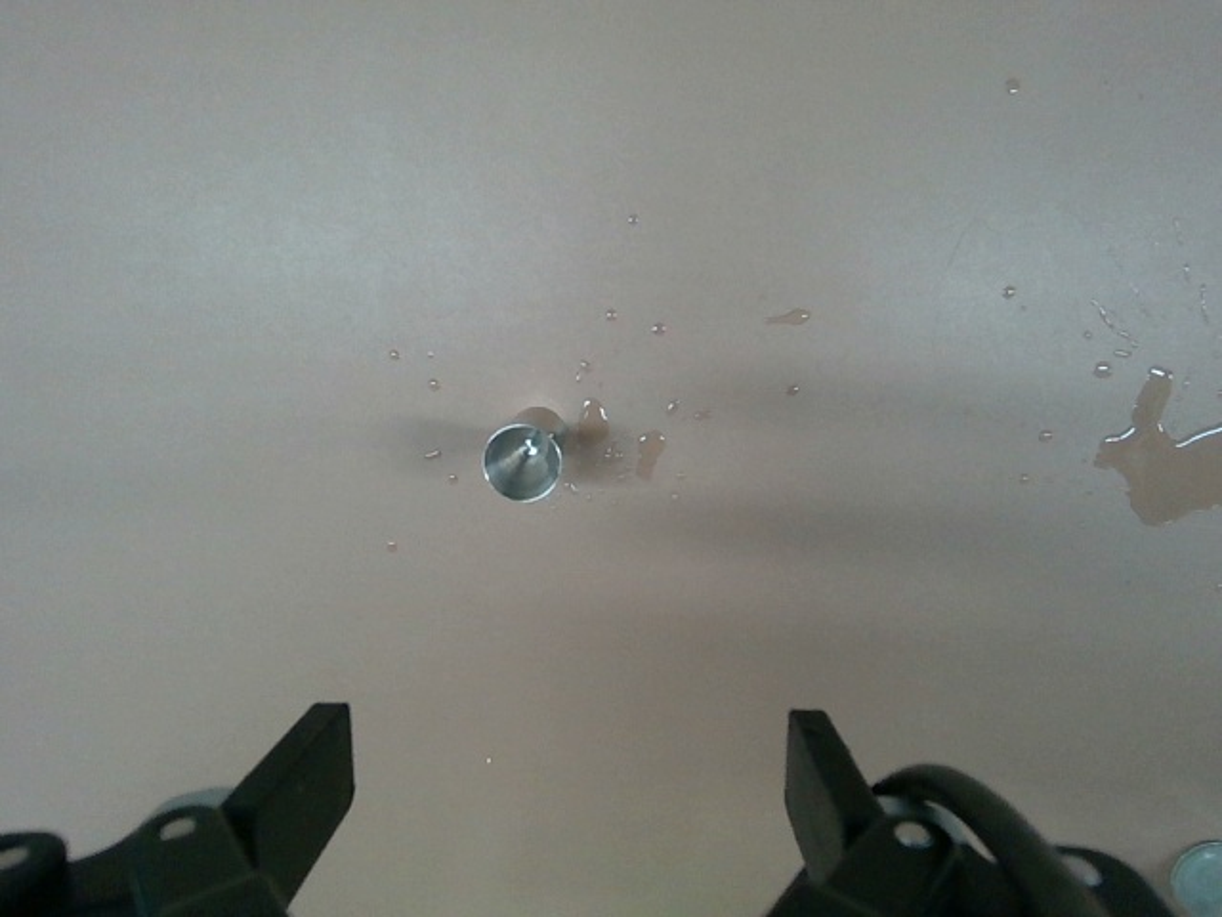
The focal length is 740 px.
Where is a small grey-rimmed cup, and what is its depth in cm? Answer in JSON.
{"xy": [518, 463], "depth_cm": 46.0}
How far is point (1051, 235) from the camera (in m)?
0.540
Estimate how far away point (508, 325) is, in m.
0.547
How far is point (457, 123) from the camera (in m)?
0.517
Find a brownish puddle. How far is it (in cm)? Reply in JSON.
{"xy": [1156, 459], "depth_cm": 57.7}
